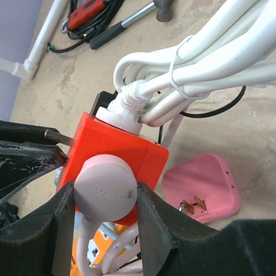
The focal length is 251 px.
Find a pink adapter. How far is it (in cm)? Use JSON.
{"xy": [202, 186], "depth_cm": 22.0}
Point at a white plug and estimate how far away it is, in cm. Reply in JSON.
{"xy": [123, 110], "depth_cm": 16.1}
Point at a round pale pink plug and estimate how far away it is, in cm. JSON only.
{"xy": [104, 186], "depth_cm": 13.3}
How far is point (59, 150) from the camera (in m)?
0.173
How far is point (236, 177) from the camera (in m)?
0.215
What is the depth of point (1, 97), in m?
0.716
